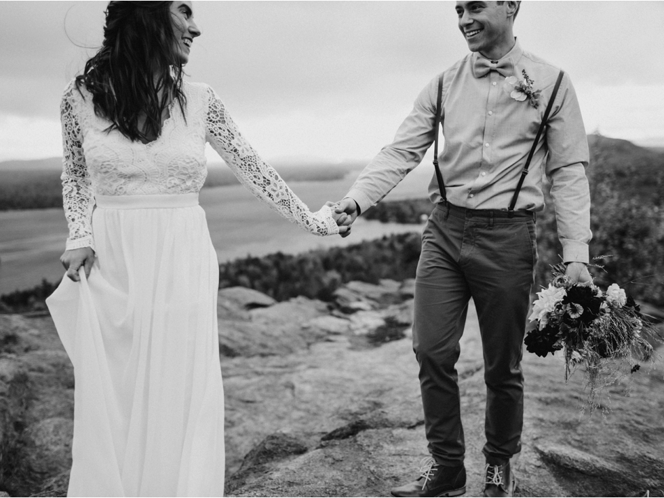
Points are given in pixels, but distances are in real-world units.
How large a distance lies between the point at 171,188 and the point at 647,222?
6.28 meters

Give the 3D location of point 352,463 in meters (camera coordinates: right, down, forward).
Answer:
(0.11, 1.18, 3.54)

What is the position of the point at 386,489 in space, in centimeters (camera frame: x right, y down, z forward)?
(28, 123, 331)

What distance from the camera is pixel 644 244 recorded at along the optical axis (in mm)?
7128

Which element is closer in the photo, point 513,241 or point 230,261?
point 513,241

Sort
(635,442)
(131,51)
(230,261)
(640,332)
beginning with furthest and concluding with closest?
1. (230,261)
2. (635,442)
3. (640,332)
4. (131,51)

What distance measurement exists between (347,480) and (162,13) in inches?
94.5

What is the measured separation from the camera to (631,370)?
2.70 metres

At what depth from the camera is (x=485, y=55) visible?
3148mm

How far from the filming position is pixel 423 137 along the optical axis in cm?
334

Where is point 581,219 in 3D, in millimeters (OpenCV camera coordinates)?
(1189, -140, 3067)

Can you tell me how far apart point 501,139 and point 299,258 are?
17.0 ft

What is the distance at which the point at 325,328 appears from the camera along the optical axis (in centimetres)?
707

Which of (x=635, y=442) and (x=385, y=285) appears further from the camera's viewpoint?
(x=385, y=285)

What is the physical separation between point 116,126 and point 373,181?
4.47ft

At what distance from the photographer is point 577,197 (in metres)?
3.07

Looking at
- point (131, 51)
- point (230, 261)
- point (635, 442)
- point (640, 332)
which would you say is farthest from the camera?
point (230, 261)

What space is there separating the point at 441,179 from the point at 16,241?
205 inches

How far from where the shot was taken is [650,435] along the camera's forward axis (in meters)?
3.79

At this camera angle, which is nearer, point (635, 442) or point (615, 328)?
point (615, 328)

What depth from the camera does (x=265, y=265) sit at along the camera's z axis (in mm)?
7849

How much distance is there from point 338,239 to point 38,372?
4.32m

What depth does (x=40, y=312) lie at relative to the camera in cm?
643
